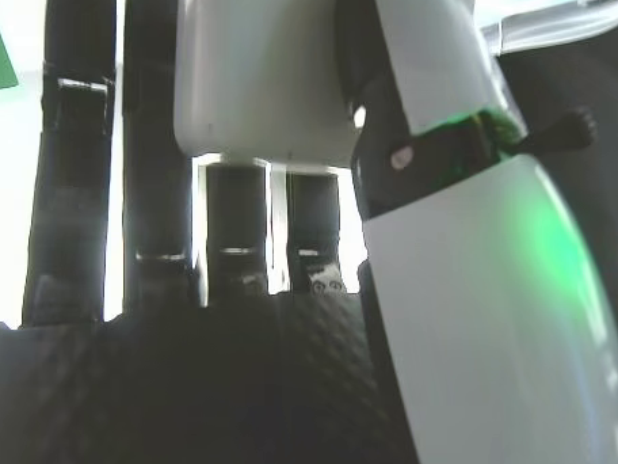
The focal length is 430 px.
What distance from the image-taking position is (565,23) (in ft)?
0.982

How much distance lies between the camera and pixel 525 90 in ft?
2.131

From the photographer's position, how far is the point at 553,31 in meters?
0.304

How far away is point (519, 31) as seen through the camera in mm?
305
